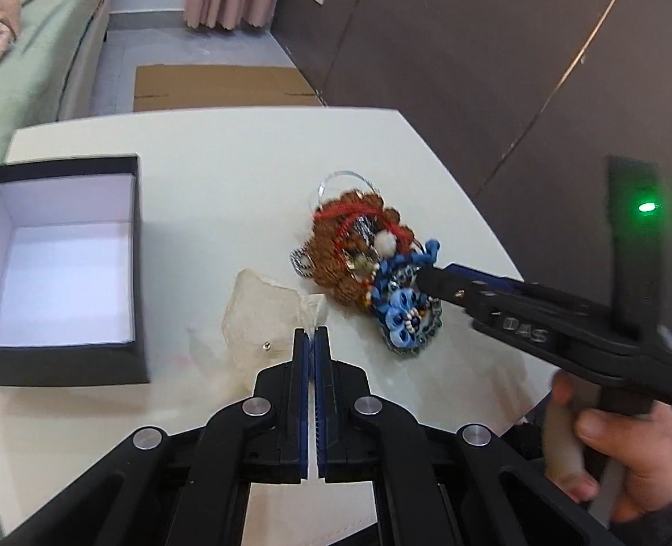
Prompt: How far is the spot at pixel <542, 150> from me, looking through this camera?
(1) 43.0 inches
(2) 82.1 inches
(3) 22.5 inches
Response: (3) 22.5 inches

Prompt: Camera distance of the spot at pixel <389, 16>?
(1) 66.2 inches
(2) 32.0 inches
Response: (2) 32.0 inches

Prompt: Where along the depth axis is the spot at pixel <154, 88>, counting from the camera?
(1) 38.0 inches
(2) 81.2 inches
Response: (1) 38.0 inches

Prompt: ok so the spot at pixel <481, 67> and the spot at pixel <19, 122>, which one is further away from the camera in this shot
(1) the spot at pixel <19, 122>
(2) the spot at pixel <481, 67>
Response: (2) the spot at pixel <481, 67>

Prompt: I want to know how far the spot at pixel <29, 397> is from the camera.
(1) 1.5 inches
(2) 5.0 inches
(3) 3.3 inches
(4) 2.2 inches
Response: (2) 5.0 inches

